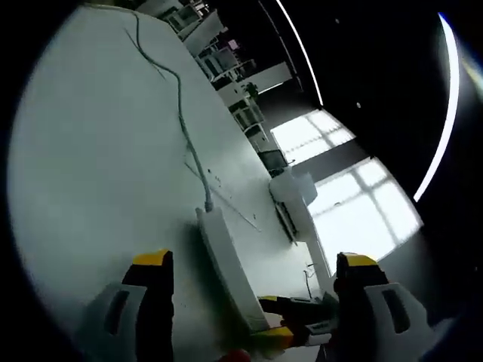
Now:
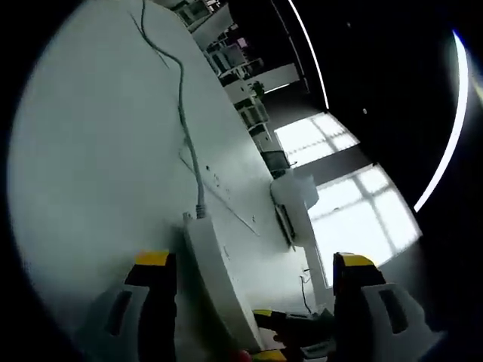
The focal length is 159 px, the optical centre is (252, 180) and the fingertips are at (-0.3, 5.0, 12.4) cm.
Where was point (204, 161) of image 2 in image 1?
[206, 164]
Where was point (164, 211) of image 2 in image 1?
[173, 211]
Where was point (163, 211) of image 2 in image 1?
[172, 211]
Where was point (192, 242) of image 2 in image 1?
[207, 235]
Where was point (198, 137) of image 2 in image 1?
[199, 143]
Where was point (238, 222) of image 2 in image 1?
[240, 218]
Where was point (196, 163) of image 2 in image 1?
[200, 167]
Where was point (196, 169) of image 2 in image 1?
[201, 173]
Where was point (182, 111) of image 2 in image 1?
[182, 120]
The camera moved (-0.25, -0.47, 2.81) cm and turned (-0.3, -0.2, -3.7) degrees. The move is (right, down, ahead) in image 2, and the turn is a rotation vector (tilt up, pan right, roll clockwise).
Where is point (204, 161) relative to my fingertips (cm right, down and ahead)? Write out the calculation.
In image 1: (206, 164)
Lens distortion: small
Without the rotation = (206, 164) rotated by (0.3, 0.2, 3.7) degrees = (208, 160)
Parallax in x = 208 - 204 = 4 px, too small to triangulate
Estimated depth ~ 27.5 cm
Right of the camera ~ -8.6 cm
Down from the camera ~ -3.5 cm
Offset = (right, down, depth) - fingertips = (-8.6, -3.5, 27.5) - (-0.3, 5.0, 12.4) = (-8.3, -8.5, 15.1) cm
Between the fingers? no
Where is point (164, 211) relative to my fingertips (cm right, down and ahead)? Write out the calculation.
In image 1: (173, 211)
Lens distortion: too large to triangulate
Estimated depth ~ 14.7 cm
Right of the camera ~ -9.3 cm
Down from the camera ~ 3.3 cm
Offset = (right, down, depth) - fingertips = (-9.3, 3.3, 14.7) - (-0.3, 5.0, 12.4) = (-9.0, -1.7, 2.3) cm
Between the fingers? no
